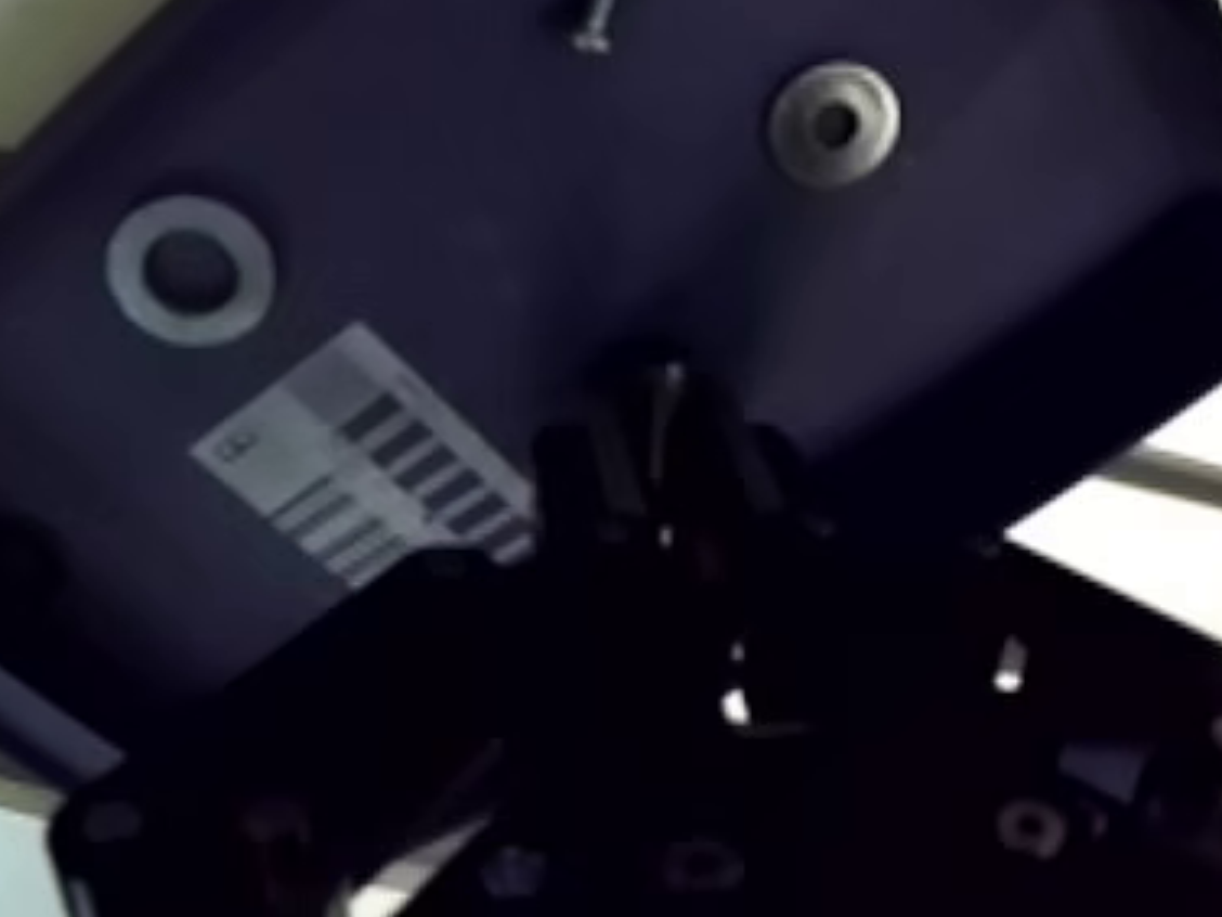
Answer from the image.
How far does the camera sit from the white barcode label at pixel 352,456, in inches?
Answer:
about 7.3 in
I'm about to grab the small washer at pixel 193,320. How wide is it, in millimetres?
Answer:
about 23 mm
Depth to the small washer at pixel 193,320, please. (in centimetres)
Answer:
about 17.1 cm
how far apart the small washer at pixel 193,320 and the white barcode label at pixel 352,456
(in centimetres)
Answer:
about 3.3 cm
